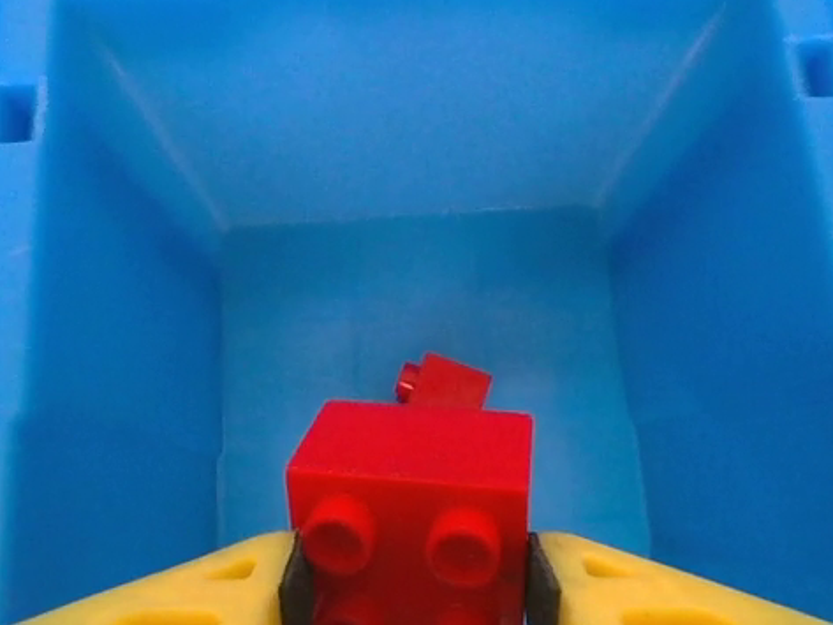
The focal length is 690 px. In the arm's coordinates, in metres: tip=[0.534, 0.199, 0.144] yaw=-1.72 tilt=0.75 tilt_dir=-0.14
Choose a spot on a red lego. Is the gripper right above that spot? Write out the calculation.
Red lego: at (409, 497)
Going straight down, the gripper lands at: (422, 564)
Offset right in the image: about -0.001 m
Offset up in the image: about 0.009 m
Image right, in the arm's axes = (cos(yaw), sin(yaw)) = (cos(-1.72), sin(-1.72)) = (-0.149, -0.989)
Image up, in the arm's axes = (-sin(yaw), cos(yaw)) = (0.989, -0.149)
Move = offset right * image right + offset up * image up = -0.001 * (-0.149, -0.989) + 0.009 * (0.989, -0.149) = (0.009, 0.000) m
New position = tip + move = (0.534, 0.199) + (0.009, 0.000) = (0.543, 0.199) m
Length of the move = sqrt(0.009^2 + 0.000^2) = 0.009 m
Lined up (within 0.02 m)? 0.009 < 0.02, so yes
